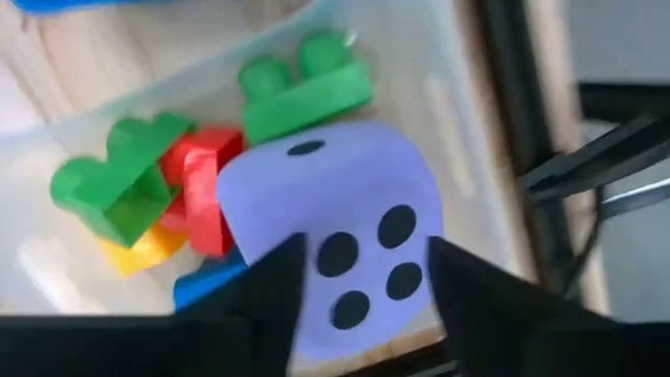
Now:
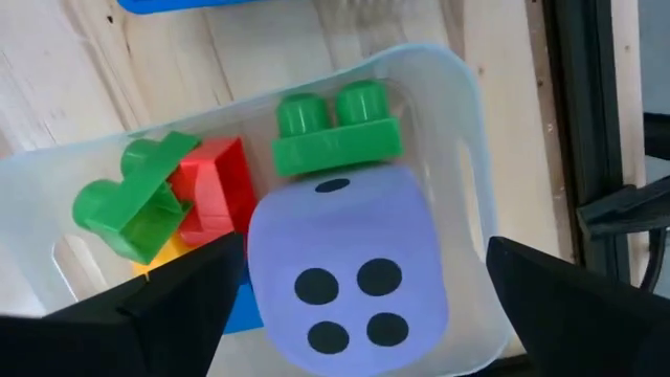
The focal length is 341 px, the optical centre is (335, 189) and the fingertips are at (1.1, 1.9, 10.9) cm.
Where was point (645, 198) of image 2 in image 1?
[581, 160]
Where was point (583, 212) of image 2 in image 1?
[523, 181]
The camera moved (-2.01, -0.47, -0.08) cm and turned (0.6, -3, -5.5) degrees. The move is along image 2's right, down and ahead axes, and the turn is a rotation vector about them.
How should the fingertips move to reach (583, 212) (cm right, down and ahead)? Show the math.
Match in image 1: (523, 181)
Lens distortion: small
Corrected for the turn = (523, 181) rotated by (-0.6, 3, 5.5) degrees = (547, 204)
Disparity in x = 547 − 583 = -36 px
Pixels from centre = 547 − 335 = 212 px
Depth = (focal length × move right − pixels from centre × move ahead) / disparity = (341 × (-2.01) − 212 × (-0.08)) / (-36) = (-685.41 − (-16.96)) / (-36) = -668.45 / (-36) = 18.6 cm
Right of the camera ≈ 13.7 cm
Down from the camera ≈ 1.2 cm
From the fingertips = (right, down, depth) − fingertips = (13.7, 1.2, 18.6) − (1.1, 1.9, 10.9) = (12.6, -0.7, 7.7) cm
If I closed now, would that point be between the fingertips? no
